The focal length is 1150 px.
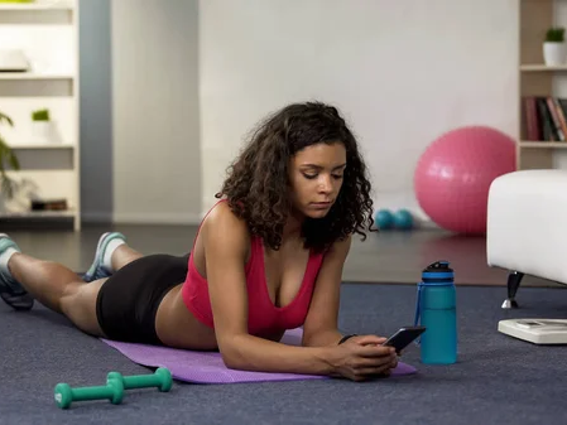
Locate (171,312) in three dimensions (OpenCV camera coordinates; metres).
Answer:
(-0.27, 0.24, 2.71)

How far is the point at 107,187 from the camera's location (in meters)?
7.05

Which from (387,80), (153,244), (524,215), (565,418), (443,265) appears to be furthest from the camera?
(387,80)

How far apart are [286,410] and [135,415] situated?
0.91 feet

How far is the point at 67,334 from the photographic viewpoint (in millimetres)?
3095

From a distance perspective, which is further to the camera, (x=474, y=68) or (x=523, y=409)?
(x=474, y=68)

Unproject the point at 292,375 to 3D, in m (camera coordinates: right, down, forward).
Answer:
(0.02, 0.35, 2.44)

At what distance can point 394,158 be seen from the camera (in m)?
6.77

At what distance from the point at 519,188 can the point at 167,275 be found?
120 centimetres

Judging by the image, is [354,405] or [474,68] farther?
[474,68]

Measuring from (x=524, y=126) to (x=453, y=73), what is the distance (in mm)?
624

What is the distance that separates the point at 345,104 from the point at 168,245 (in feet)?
5.66

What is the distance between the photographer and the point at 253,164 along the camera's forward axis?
2.44 metres

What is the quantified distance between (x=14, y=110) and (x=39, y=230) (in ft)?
2.41

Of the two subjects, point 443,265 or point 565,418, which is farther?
point 443,265

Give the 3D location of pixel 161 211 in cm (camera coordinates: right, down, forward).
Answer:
(-75, -1, 702)

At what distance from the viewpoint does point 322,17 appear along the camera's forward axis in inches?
268

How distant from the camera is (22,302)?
138 inches

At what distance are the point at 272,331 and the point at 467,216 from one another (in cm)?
356

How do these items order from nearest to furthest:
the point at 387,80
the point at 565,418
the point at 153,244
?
1. the point at 565,418
2. the point at 153,244
3. the point at 387,80

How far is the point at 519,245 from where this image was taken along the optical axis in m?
3.45

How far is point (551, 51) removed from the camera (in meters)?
6.17

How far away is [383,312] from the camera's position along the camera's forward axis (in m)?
3.55
